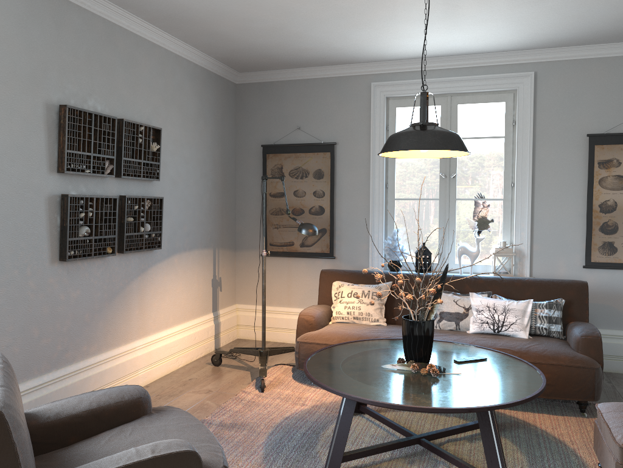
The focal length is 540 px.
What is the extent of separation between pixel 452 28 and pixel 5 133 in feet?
10.3

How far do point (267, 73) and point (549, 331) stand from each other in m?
3.50

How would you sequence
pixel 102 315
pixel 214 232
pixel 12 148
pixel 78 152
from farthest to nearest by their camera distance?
pixel 214 232 → pixel 102 315 → pixel 78 152 → pixel 12 148

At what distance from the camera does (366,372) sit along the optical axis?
2.91m

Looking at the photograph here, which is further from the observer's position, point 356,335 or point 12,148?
point 356,335

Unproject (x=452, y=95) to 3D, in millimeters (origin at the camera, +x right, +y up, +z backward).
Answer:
(1307, 1246, -4984)

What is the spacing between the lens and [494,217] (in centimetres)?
489

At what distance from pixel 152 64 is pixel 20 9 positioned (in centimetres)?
124

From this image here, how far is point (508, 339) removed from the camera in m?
3.85

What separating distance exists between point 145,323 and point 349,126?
103 inches

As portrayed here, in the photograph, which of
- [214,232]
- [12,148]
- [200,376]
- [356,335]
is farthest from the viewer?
[214,232]

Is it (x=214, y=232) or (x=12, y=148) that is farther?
(x=214, y=232)

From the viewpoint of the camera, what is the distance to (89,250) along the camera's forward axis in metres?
3.51

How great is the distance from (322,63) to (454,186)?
1700mm

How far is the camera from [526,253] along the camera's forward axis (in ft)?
15.6

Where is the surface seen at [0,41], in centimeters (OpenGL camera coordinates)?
(-168, 102, -292)

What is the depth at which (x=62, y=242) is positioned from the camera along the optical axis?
3325 millimetres

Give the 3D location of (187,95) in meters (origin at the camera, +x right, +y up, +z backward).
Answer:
(-1.08, 1.17, -4.71)

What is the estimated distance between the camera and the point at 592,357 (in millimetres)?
3577

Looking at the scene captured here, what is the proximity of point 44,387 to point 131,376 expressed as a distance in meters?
0.81

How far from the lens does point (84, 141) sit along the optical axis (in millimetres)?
3454

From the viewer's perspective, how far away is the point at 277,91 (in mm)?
5459

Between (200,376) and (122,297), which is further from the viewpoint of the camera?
(200,376)
